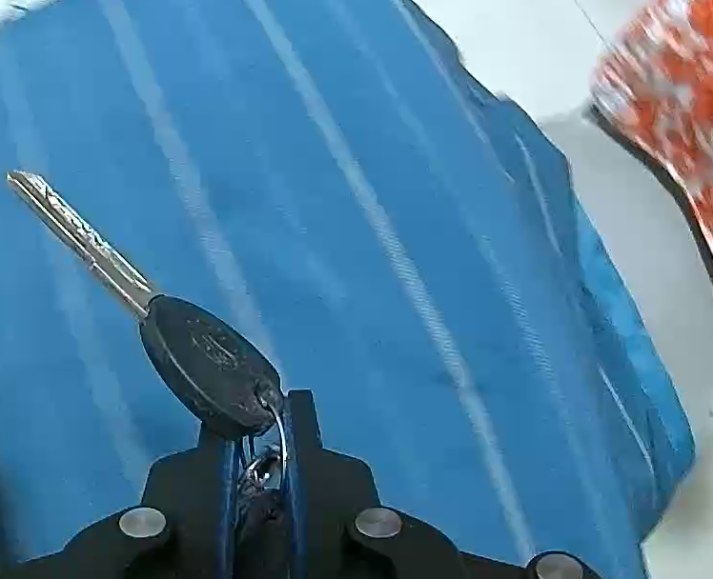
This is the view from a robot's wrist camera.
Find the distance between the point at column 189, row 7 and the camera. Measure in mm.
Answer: 275 mm
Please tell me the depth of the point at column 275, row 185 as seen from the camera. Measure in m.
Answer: 0.254 m
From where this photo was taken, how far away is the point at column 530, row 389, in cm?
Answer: 23.9 cm
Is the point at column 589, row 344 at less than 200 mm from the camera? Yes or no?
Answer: no
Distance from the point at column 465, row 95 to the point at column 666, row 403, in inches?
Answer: 16.7 in
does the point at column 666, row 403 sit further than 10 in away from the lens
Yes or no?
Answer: yes
